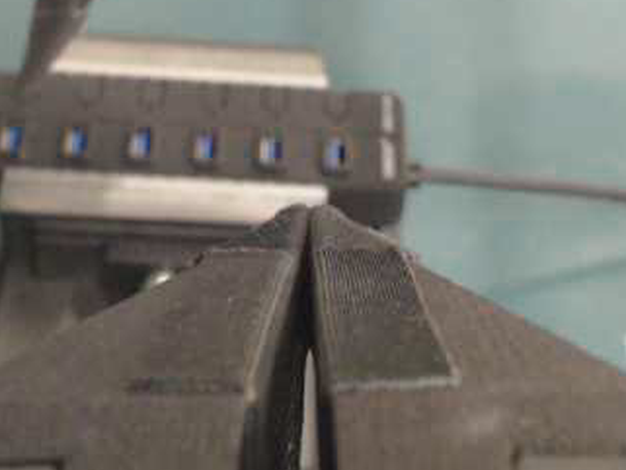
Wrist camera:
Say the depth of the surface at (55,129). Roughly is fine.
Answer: approximately 40 centimetres
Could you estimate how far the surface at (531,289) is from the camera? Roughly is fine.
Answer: approximately 44 centimetres
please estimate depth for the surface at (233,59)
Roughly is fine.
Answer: approximately 43 centimetres
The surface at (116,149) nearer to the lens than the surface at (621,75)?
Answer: yep
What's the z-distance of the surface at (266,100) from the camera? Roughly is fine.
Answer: approximately 42 centimetres
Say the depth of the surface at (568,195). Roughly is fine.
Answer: approximately 47 centimetres
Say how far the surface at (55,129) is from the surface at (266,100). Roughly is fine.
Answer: approximately 7 centimetres
